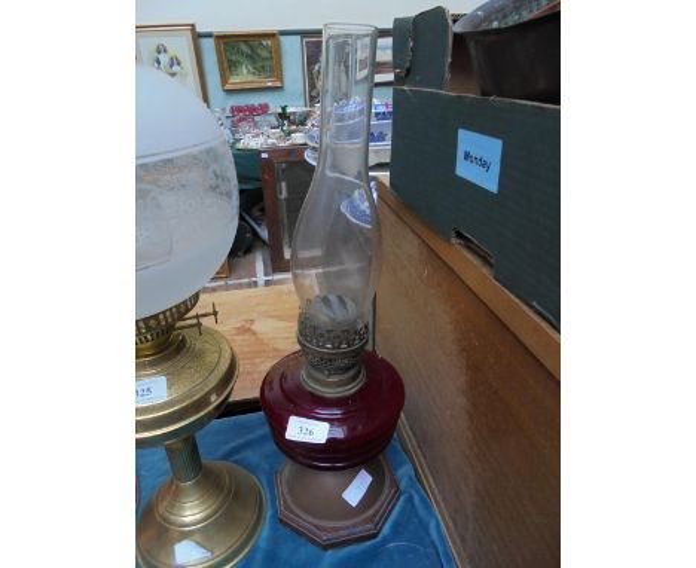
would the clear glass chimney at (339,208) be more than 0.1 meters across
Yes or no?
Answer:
No
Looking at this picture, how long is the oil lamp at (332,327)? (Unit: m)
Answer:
0.546 meters
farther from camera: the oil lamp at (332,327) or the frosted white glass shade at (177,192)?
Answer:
The oil lamp
